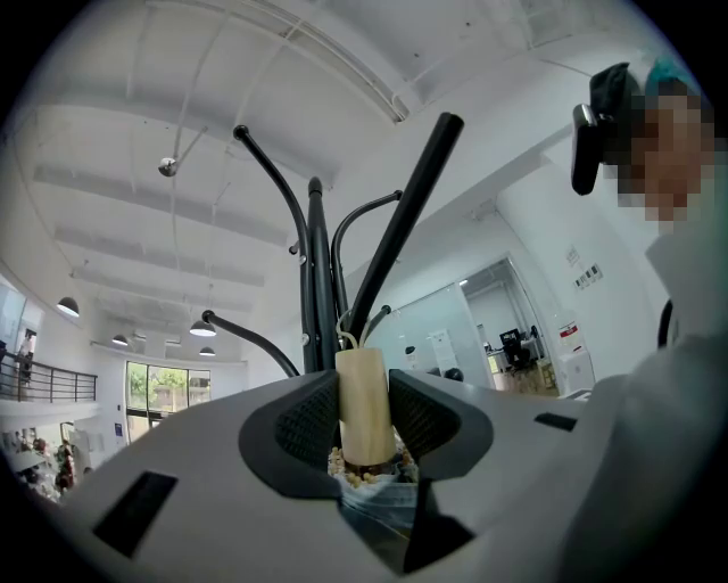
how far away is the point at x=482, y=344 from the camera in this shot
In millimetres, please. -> Around 2231 millimetres.
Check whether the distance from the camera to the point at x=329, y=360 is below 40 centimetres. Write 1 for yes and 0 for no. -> 1
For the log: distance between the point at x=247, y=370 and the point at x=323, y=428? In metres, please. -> approx 6.587 metres
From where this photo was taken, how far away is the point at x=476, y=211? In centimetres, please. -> 245.5 centimetres from the camera.
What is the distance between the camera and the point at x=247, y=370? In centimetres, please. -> Depth: 478.4 centimetres.
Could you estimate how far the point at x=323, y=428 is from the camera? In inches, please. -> Roughly 3.3 inches.
